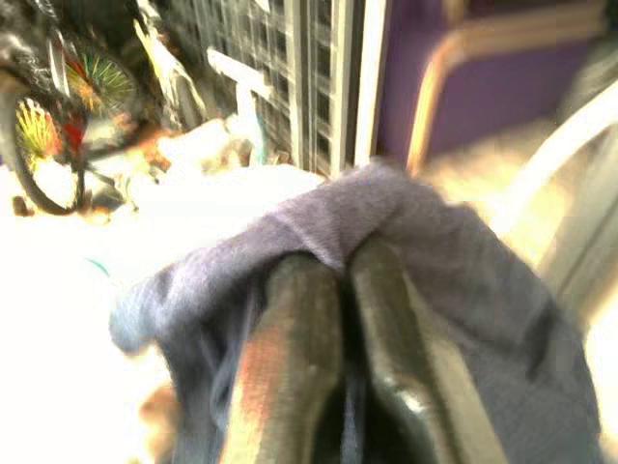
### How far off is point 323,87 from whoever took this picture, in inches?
39.0 in.

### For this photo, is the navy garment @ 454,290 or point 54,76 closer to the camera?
The navy garment @ 454,290.

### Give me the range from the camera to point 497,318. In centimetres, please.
11.5 cm.

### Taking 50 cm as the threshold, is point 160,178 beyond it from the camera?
Yep.

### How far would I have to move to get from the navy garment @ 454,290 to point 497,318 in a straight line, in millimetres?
18 mm.

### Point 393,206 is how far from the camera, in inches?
3.7 in.

